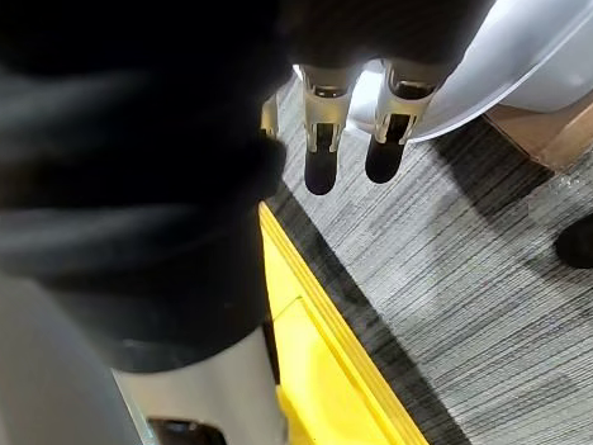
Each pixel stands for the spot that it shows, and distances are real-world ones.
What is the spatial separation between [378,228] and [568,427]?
0.405 metres

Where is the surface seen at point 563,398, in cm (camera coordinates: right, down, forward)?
(37.7, 24.9, 52.9)

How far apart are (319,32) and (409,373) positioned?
702 millimetres

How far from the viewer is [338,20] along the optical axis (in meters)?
0.064

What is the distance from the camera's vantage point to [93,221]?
0.055 meters

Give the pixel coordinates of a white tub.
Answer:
(559,34)

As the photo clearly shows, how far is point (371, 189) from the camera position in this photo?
70.1cm

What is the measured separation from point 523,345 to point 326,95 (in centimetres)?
58.6

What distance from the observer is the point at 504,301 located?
568mm

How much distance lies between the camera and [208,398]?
0.253 ft

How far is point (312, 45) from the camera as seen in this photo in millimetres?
68

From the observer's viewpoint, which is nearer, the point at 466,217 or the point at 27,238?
the point at 27,238

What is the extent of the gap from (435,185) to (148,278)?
2.023 ft

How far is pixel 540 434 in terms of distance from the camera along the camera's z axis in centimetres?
54.8

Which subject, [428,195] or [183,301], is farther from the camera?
[428,195]

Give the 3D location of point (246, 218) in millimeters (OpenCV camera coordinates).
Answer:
(-9, -1, 66)

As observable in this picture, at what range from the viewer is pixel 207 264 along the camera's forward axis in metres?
0.064
